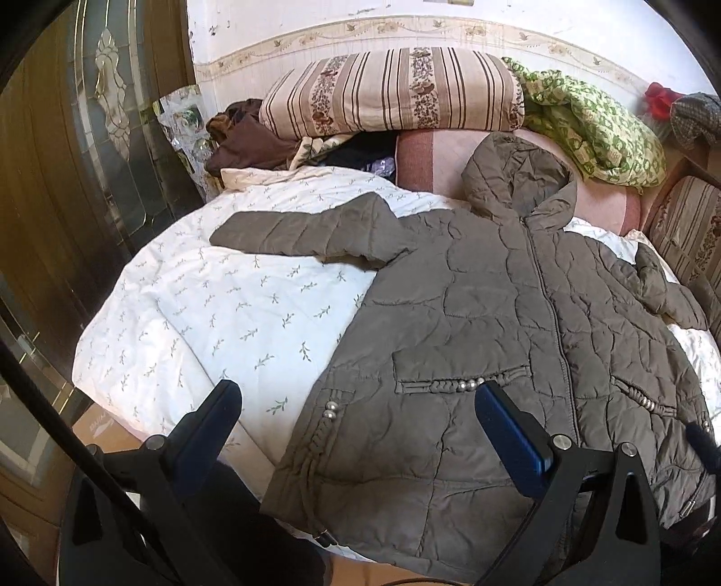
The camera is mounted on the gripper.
<question>Roughly how far is the quilted jacket seen at (x=473, y=315) from the spot at (x=320, y=388) in the actual scene?</question>
<answer>19.1 cm.</answer>
<question>Work out how far the spot at (x=426, y=423) is from the camera's viewpoint.</question>
<answer>21.9 cm.</answer>
<question>what depth is the spot at (x=386, y=196) at</question>
<answer>64.5 cm.</answer>
